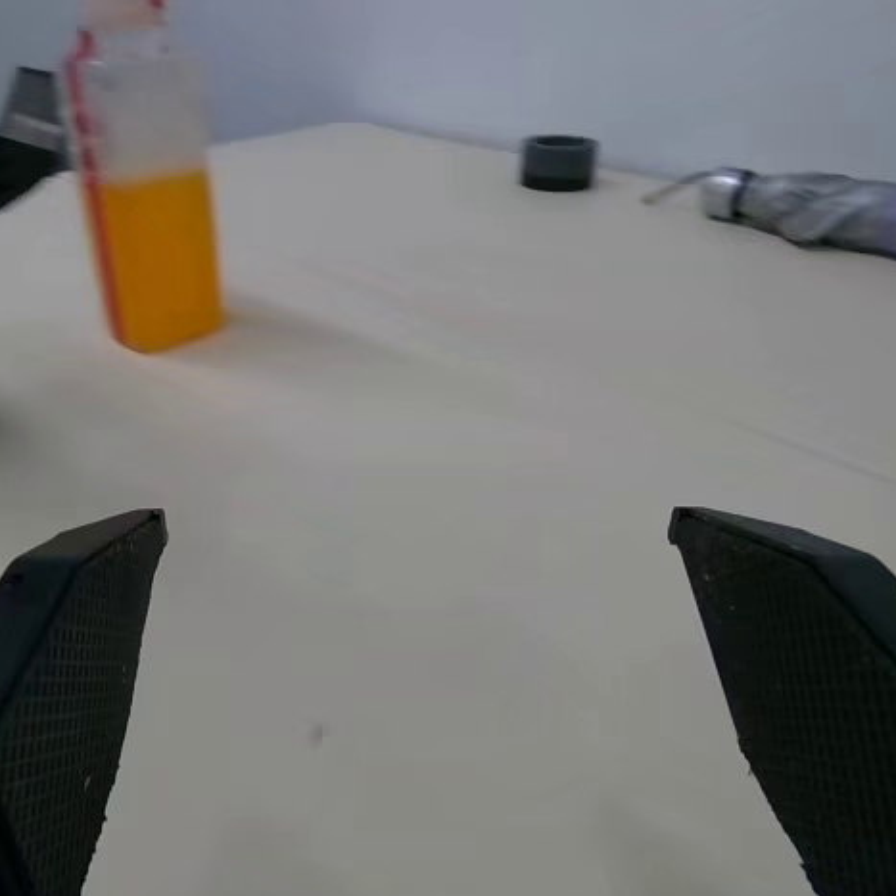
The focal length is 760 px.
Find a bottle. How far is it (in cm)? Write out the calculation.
Location: (133, 91)
Edges: (82, 182), (207, 161)
Apparent size = √((207 - 82)² + (182 - 161)²) = 127 px
Real size ≈ 6.2 cm
Depth = focal length · real size / apparent size = 760 · 6.2 / 127 = 37.1 cm
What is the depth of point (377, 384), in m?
0.356
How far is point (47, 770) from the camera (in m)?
0.066
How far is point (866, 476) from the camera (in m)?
0.284
